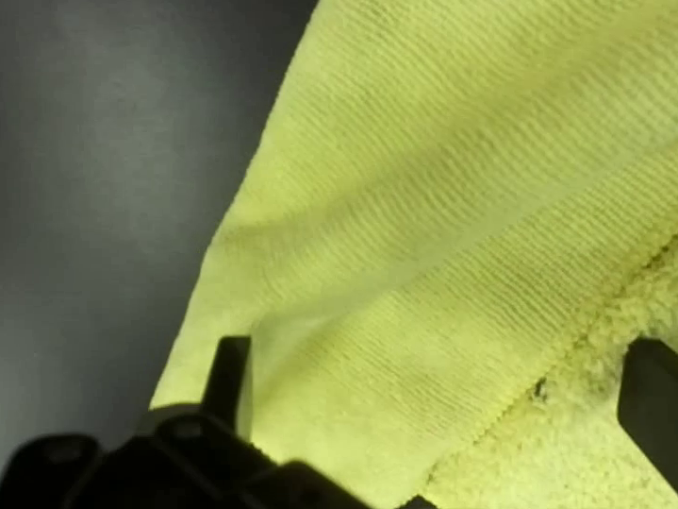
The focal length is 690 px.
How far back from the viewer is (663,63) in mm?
131

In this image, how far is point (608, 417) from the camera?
169 millimetres

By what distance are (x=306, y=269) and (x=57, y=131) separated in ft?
0.31

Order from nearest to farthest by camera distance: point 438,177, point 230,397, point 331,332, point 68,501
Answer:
point 68,501
point 230,397
point 438,177
point 331,332

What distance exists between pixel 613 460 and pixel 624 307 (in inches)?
1.63

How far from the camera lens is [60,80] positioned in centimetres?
19.5

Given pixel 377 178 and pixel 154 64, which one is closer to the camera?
pixel 377 178

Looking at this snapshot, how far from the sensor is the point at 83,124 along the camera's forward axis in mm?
198

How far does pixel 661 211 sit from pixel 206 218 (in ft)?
0.38

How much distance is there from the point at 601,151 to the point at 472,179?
0.03 meters

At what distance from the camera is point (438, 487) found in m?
0.19

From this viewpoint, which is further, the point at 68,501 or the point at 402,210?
the point at 402,210

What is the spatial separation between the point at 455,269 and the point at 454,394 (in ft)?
0.11

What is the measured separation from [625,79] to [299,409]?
10.9 cm

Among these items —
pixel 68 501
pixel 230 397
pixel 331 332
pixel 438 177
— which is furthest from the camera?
pixel 331 332

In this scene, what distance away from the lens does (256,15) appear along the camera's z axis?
169 mm

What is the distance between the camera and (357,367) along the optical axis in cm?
17.5

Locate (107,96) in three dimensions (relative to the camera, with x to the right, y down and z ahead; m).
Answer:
(-0.065, -0.044, 0.192)

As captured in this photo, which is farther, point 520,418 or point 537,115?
point 520,418

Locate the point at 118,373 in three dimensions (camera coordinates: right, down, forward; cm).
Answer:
(-7.6, 4.1, 23.6)

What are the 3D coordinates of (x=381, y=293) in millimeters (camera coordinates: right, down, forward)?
(10, 9, 166)

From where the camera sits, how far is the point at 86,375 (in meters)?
0.24

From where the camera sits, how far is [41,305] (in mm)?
234
